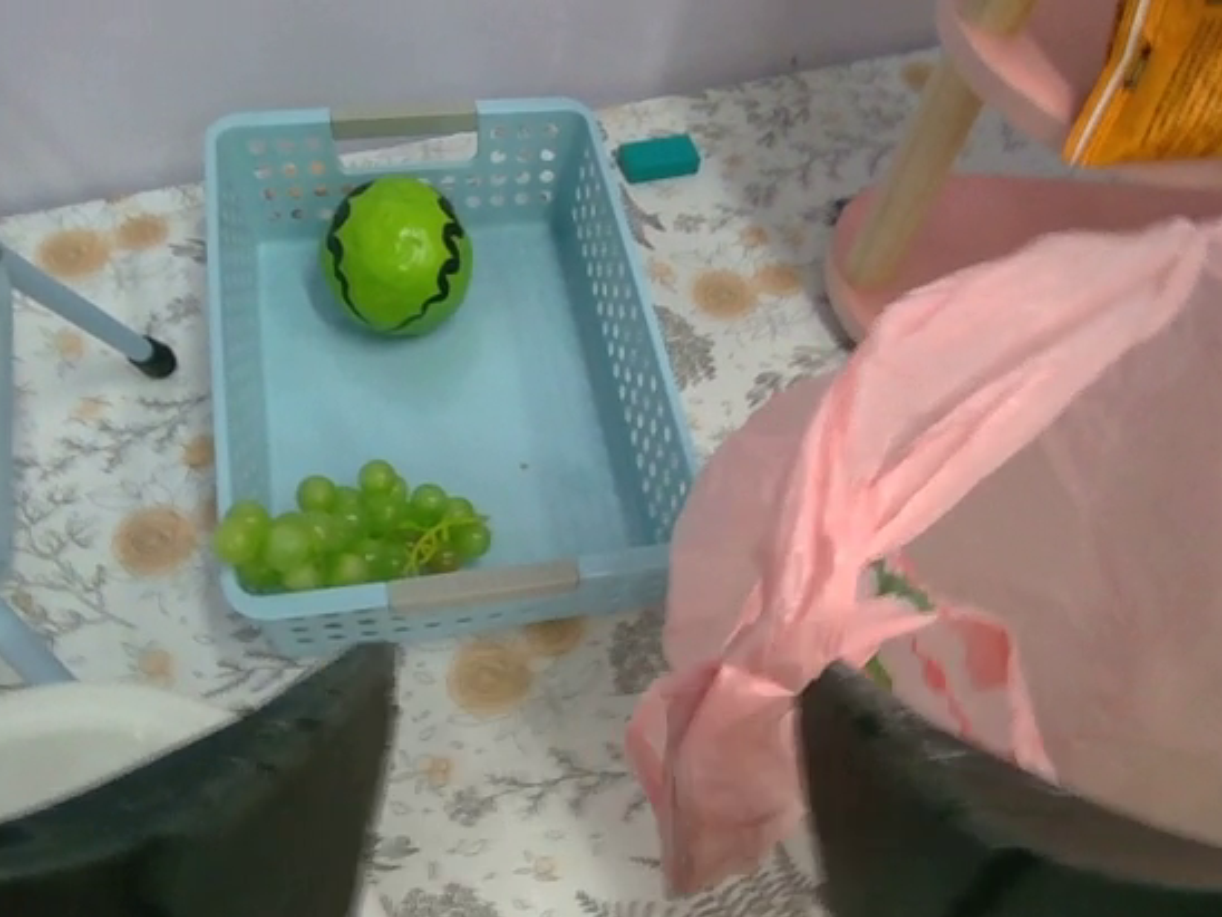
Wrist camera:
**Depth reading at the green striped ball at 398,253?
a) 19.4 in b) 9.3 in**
a)

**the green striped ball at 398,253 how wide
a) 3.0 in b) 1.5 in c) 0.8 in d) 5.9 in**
a)

